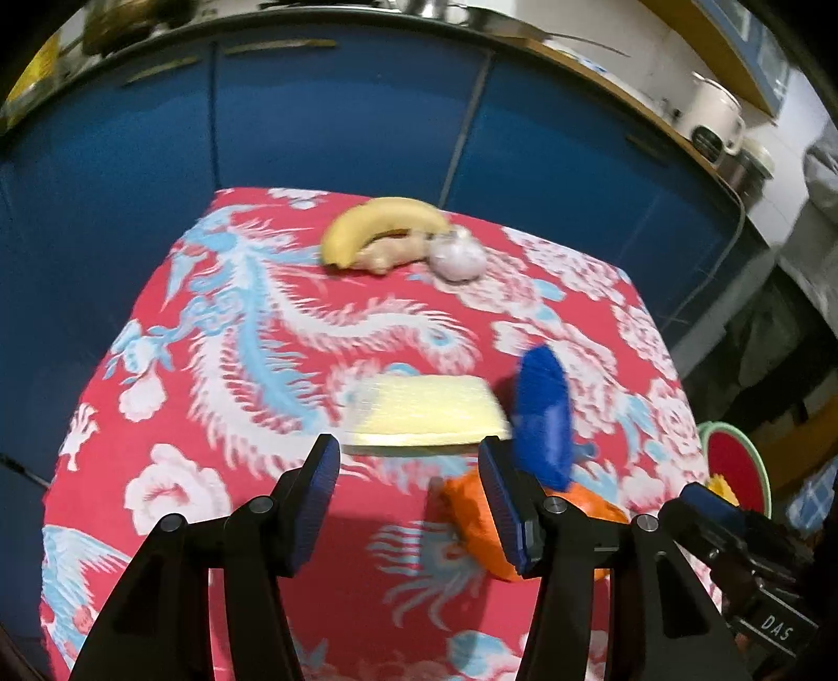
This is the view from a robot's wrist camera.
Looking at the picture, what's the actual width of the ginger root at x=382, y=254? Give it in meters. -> 0.028 meters
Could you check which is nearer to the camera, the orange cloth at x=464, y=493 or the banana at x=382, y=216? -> The orange cloth
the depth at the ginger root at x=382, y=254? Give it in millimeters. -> 257 millimeters
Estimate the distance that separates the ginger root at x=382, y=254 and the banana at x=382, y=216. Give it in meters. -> 0.052 meters
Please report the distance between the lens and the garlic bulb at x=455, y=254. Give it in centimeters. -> 26.4 centimeters
